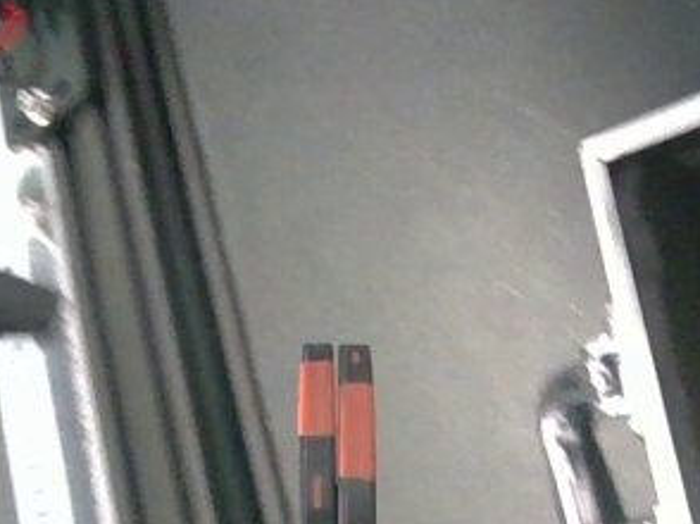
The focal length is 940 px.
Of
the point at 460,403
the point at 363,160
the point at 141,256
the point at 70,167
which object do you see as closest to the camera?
the point at 460,403

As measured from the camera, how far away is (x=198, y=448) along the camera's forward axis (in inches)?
13.96

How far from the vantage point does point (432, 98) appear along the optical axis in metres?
0.30

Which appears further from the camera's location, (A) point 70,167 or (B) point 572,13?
(A) point 70,167

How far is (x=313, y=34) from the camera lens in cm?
33.6

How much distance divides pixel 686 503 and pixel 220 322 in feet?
0.65

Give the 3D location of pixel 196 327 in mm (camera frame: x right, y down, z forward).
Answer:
(-61, 26, 366)

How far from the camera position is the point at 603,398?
23.0 cm

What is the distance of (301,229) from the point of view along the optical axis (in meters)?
0.33

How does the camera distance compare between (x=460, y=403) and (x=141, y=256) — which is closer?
(x=460, y=403)

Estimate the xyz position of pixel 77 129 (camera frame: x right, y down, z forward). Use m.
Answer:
(-0.124, -0.060, 0.421)

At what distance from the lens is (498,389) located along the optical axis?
0.28 metres

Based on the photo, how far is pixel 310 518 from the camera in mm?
89

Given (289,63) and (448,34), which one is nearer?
(448,34)

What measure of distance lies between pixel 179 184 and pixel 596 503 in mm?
211

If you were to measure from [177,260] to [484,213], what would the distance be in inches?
5.67

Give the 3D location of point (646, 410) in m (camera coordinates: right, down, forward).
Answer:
(0.067, 0.034, 0.214)

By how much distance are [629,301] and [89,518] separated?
27.0cm

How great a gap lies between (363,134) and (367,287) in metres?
0.05

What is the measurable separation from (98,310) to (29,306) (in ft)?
0.85

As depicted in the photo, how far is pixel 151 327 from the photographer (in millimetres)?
380

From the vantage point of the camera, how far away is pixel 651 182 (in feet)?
0.73

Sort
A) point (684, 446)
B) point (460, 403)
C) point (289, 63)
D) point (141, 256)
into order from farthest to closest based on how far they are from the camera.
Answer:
1. point (141, 256)
2. point (289, 63)
3. point (460, 403)
4. point (684, 446)
